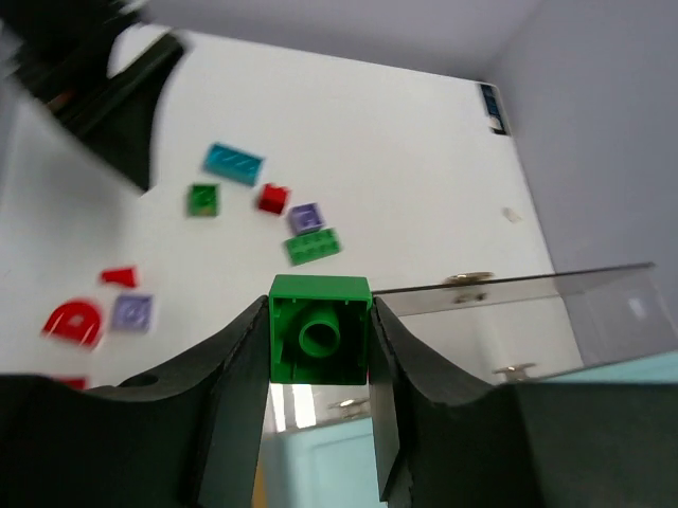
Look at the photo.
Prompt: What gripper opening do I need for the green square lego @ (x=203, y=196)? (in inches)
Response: about 1.3 in

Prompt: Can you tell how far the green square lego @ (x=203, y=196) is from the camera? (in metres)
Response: about 0.475 m

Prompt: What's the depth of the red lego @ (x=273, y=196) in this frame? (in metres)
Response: about 0.485 m

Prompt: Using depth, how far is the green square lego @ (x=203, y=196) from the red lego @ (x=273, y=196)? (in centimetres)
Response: about 7.9 cm

